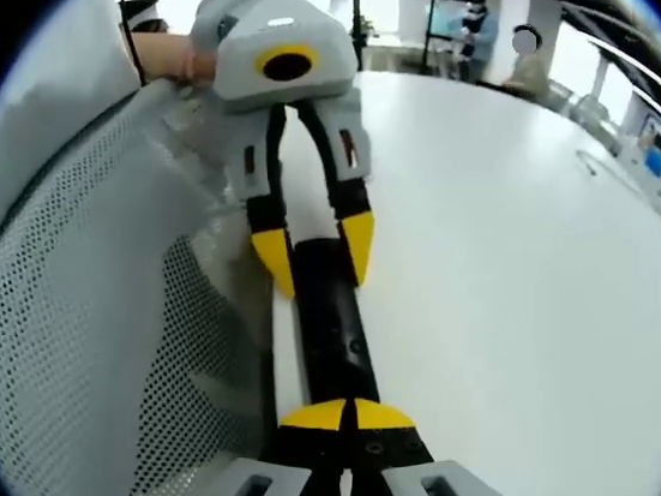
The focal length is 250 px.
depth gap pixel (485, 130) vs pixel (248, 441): 22.7 cm.
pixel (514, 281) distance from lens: 16.8 cm.
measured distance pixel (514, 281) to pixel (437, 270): 7.1 cm.
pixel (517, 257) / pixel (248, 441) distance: 25.9 cm.
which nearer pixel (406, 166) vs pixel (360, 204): Pixel (360, 204).
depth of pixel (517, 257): 18.2 cm.
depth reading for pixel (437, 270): 17.9 cm.
